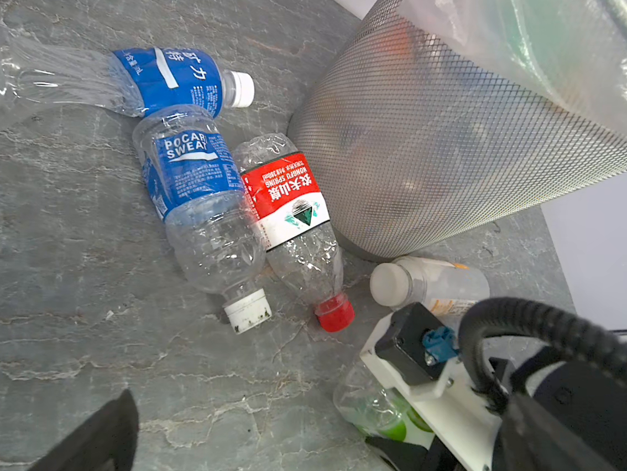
(1) In OpenGL-style texture coordinates with v = 0 at the bottom of the image, which has the smaller v, the red-labelled Nongfu Spring bottle at (x=290, y=204) or the orange-labelled bottle at (x=434, y=285)?
Solution: The orange-labelled bottle.
(2) Listing them right to left as the camera sees them, which should I name first, the orange-labelled bottle at (x=434, y=285) or the crushed Pocari Sweat bottle at (x=117, y=78)?
Solution: The orange-labelled bottle.
(3) Reading the image from right to left, which do you come to first, the red-labelled Nongfu Spring bottle at (x=290, y=204) or the orange-labelled bottle at (x=434, y=285)?
Solution: The orange-labelled bottle.
